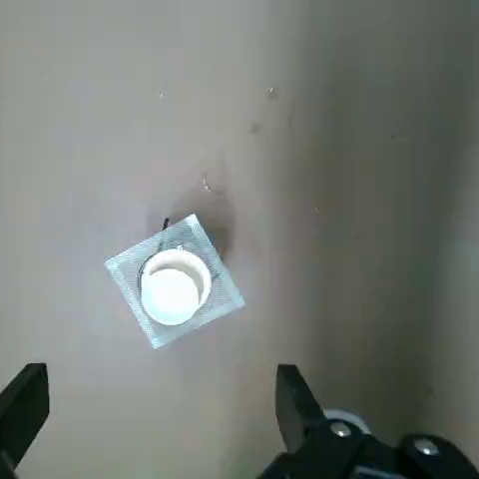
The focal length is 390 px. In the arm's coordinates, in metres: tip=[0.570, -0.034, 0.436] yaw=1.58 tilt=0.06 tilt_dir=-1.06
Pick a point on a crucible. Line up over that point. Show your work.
Crucible: at (173, 287)
Going straight down, the gripper lands at: (196, 247)
Error right in the picture: about -0.025 m
Error up in the picture: about -0.044 m
Picture right, in the arm's axes = (cos(yaw), sin(yaw)) = (cos(1.58), sin(1.58)) = (-0.009, 1.000)
Picture up, in the arm's axes = (-sin(yaw), cos(yaw)) = (-1.000, -0.009)
Move = error right * picture right + error up * picture up = -0.025 * (-0.009, 1.000) + (-0.044) * (-1.000, -0.009) = (0.044, -0.025) m
Target = tip + move = (0.570, -0.034) + (0.044, -0.025) = (0.614, -0.059) m
Distance to move = sqrt(0.044^2 + (-0.025)^2) = 0.051 m
Lined up before the move (within 0.02 m)? 0.051 >= 0.02, so no
